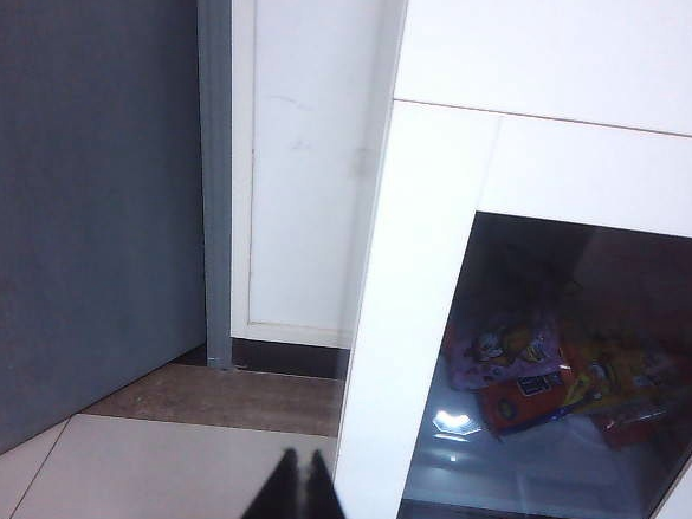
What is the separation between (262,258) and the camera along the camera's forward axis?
121.1 centimetres

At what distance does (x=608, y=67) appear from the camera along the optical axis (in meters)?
0.325

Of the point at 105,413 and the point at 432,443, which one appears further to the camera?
the point at 105,413

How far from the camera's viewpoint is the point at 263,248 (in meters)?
1.198

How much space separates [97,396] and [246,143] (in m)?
0.662

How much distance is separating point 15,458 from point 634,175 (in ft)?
4.063

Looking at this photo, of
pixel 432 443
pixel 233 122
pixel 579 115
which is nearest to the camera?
pixel 579 115

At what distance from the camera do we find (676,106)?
1.096 ft

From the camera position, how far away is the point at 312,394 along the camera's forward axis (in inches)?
53.58

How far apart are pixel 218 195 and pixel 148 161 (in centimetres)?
16.2

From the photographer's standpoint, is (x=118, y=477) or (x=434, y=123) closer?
(x=434, y=123)

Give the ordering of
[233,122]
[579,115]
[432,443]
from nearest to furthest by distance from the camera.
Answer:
[579,115] → [432,443] → [233,122]

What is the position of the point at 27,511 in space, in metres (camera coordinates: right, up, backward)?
(-0.598, -0.474, -1.016)

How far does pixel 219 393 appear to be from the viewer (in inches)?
52.38

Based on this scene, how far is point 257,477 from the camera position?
3.744 ft

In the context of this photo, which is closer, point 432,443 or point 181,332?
point 432,443

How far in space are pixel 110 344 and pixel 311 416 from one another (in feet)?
1.595

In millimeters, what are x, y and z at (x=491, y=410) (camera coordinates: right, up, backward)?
(173, -180, -642)

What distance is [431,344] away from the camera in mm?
442

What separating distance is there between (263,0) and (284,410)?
89.7 cm

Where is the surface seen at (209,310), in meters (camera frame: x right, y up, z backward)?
(-0.328, -0.123, -1.296)

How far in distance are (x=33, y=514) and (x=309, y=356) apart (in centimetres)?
65.1

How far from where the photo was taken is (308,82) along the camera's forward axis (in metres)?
1.003
